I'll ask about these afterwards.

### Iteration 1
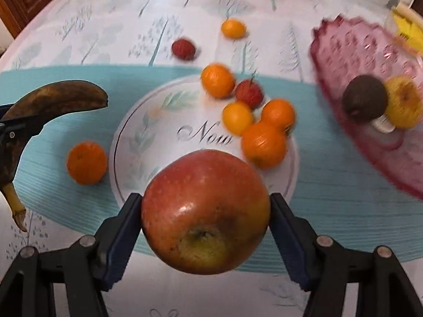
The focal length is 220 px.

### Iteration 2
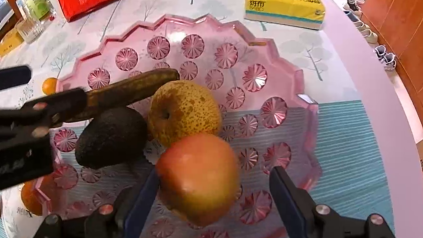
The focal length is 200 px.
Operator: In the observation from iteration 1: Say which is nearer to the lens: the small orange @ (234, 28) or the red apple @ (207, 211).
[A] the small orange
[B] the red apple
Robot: [B]
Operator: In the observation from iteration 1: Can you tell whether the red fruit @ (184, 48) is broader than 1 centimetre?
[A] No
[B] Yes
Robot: [B]
